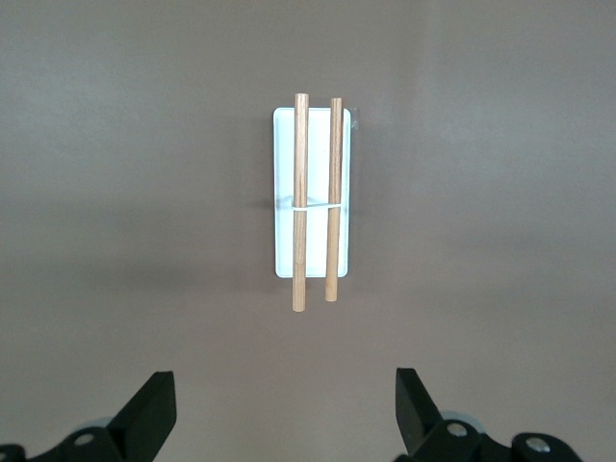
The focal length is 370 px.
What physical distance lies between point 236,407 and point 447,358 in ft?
1.131

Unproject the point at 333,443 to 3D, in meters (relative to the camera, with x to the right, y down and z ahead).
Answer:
(0.037, 0.343, 0.612)

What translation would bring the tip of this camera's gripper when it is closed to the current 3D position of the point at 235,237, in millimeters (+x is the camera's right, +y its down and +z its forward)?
(-99, -59, 374)

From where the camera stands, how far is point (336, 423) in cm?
60.5

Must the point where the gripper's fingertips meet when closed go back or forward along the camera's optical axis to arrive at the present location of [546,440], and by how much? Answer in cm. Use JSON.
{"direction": "back", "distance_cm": 7.0}

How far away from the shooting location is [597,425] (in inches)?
24.89

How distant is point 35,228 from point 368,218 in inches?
18.59

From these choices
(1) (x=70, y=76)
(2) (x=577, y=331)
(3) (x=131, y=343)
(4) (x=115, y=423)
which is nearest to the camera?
(4) (x=115, y=423)

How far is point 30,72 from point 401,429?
600 mm

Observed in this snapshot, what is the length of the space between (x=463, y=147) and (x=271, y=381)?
455 millimetres

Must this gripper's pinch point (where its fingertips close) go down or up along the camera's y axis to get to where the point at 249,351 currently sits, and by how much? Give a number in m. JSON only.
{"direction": "down", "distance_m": 0.117}

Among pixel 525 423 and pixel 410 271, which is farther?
pixel 525 423

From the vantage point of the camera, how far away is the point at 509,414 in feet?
2.032

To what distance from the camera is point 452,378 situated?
601mm

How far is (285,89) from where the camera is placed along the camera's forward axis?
0.504 meters

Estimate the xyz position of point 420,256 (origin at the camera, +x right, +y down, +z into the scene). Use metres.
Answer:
(0.163, 0.032, 0.559)

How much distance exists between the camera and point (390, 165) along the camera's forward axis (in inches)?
20.89

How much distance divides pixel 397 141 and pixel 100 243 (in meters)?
0.446

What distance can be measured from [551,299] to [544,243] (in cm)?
9.5

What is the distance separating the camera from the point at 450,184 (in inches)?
21.28

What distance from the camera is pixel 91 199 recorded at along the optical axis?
0.518 m

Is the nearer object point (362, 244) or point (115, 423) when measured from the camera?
point (115, 423)

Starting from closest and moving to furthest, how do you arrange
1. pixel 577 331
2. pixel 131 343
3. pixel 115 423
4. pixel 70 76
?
pixel 115 423 < pixel 70 76 < pixel 131 343 < pixel 577 331

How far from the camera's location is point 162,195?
0.522 m

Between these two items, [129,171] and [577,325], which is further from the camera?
[577,325]

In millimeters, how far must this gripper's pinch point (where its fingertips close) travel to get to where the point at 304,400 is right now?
475

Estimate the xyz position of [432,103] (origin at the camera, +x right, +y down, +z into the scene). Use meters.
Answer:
(0.170, -0.184, 0.518)
